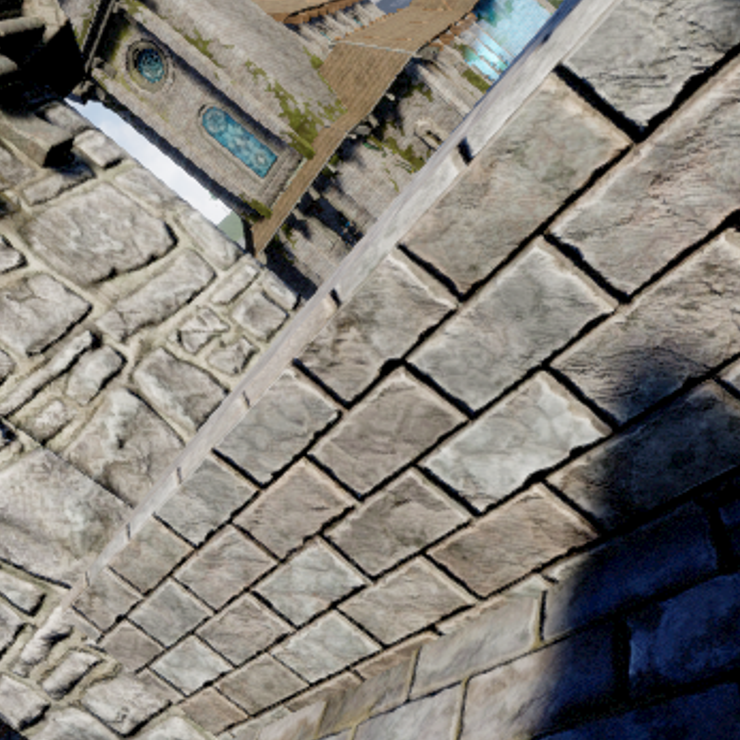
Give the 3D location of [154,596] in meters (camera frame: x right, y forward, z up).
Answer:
(-0.89, 2.65, -0.93)

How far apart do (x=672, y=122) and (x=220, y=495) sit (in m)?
1.61

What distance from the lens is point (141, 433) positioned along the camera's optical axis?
12.7ft

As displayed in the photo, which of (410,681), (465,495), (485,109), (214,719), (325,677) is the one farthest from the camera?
(214,719)

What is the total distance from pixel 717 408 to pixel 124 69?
32237mm

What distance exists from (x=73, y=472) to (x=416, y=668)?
1950 millimetres

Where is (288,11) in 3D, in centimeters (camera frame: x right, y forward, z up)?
(-410, 3310, 1705)

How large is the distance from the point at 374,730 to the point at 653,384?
4.62 feet

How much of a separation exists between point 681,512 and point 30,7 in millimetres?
5813

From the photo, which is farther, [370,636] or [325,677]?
[325,677]

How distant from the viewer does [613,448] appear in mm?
1783

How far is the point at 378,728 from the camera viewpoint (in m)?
2.21

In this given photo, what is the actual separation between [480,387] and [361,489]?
52cm

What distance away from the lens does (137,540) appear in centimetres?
250

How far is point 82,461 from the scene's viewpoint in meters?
3.51

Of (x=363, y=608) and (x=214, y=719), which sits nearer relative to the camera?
(x=363, y=608)

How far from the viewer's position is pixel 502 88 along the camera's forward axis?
1.63 metres

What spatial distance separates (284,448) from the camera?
2.06 meters

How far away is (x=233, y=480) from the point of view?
2187mm

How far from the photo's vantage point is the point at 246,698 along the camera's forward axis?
2.85 meters

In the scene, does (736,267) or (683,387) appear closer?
(736,267)

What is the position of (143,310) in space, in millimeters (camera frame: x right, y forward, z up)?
(-1571, 4526, 409)

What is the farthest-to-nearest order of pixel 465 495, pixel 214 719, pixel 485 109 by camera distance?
pixel 214 719 > pixel 465 495 > pixel 485 109
